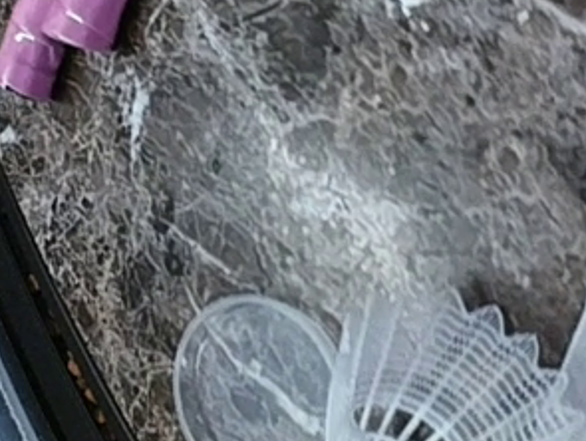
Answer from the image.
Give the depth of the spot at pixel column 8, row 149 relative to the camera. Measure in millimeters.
Depth: 299 millimeters.

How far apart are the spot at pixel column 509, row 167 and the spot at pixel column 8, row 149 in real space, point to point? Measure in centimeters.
I get 23.0 centimeters.

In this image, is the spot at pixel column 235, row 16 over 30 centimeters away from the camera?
no

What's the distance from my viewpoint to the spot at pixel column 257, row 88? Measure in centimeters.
I'd estimate 21.5 centimeters.

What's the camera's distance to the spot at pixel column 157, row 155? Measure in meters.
Depth: 0.240 meters.

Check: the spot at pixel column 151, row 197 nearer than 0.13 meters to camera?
no

